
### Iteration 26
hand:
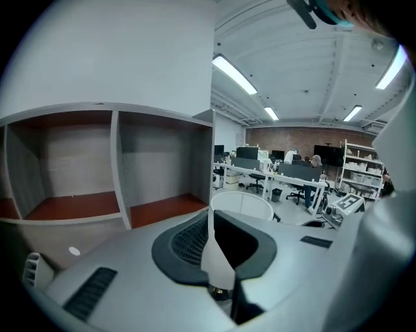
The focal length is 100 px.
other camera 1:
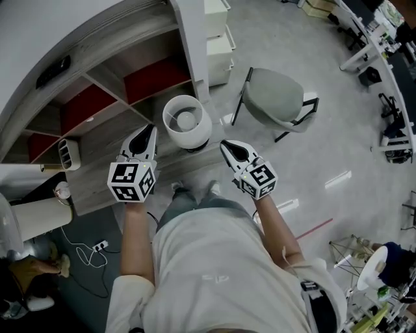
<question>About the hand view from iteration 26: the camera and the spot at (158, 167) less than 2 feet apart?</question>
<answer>Yep</answer>

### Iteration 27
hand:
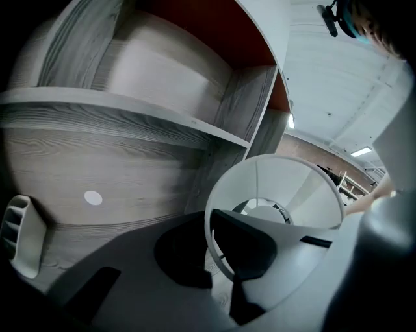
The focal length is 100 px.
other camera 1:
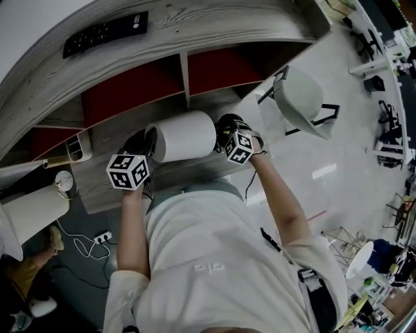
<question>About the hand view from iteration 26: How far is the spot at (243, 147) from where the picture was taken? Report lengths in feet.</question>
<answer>Approximately 8.2 feet</answer>
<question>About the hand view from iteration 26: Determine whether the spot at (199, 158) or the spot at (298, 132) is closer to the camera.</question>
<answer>The spot at (199, 158)</answer>
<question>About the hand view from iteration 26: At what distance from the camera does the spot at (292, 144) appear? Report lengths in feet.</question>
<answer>Approximately 11.9 feet</answer>
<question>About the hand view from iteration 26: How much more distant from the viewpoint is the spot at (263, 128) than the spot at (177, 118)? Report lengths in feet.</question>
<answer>Approximately 13.9 feet</answer>
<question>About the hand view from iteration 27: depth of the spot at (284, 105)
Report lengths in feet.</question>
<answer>Approximately 1.0 feet</answer>
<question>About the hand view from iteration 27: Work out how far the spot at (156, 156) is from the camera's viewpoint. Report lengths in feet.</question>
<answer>Approximately 0.7 feet</answer>
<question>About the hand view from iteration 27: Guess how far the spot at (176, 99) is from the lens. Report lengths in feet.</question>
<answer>Approximately 0.6 feet</answer>
